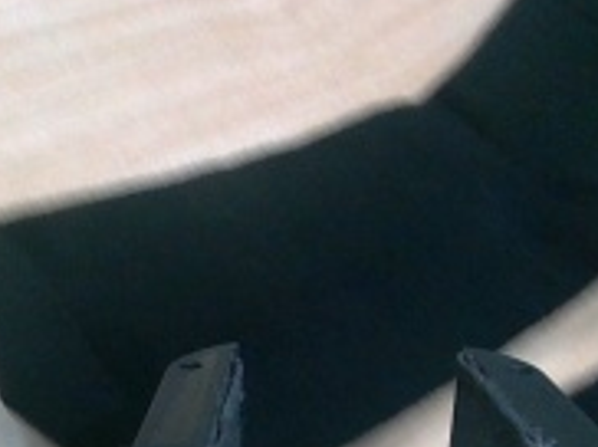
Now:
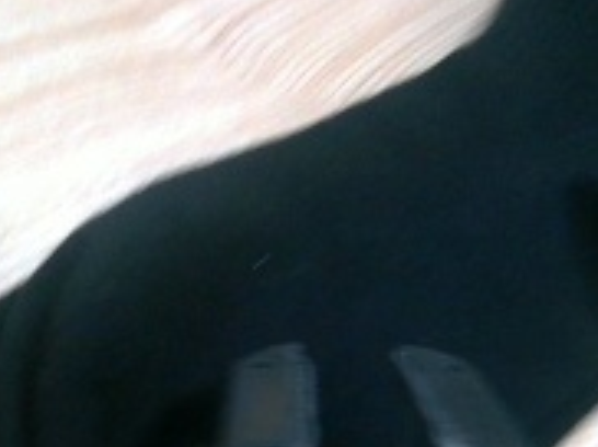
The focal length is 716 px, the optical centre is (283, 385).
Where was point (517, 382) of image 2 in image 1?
[502, 254]
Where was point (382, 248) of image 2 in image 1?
[405, 154]
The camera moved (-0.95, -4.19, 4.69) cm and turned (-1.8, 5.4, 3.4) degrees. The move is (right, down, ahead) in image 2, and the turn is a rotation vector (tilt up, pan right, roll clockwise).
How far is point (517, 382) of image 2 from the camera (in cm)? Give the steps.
In image 1: (502, 254)
Lens distortion: small
With the camera's turn undone = (502, 254) rotated by (1.8, -5.4, -3.4) degrees = (423, 223)
Disparity in y = 223 − 382 = -159 px
Pixels from centre = 223 − 385 = -162 px
Depth = (focal length × move down − pixels from centre × move ahead) ÷ disparity = (716 × (-4.19) − (-162) × 4.69) ÷ (-159) = (-3000.04 − (-759.78)) ÷ (-159) = -2240.26 ÷ (-159) = 14.1 cm
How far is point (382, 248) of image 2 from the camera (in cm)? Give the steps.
In image 1: (405, 154)
Lens distortion: small
With the camera's turn undone = (405, 154) rotated by (1.8, -5.4, -3.4) degrees = (323, 127)
Disparity in y = 127 − 248 = -121 px
Pixels from centre = 127 − 385 = -258 px
Depth = (focal length × move down − pixels from centre × move ahead) ÷ disparity = (716 × (-4.19) − (-258) × 4.69) ÷ (-121) = (-3000.04 − (-1210.02)) ÷ (-121) = -1790.02 ÷ (-121) = 14.8 cm
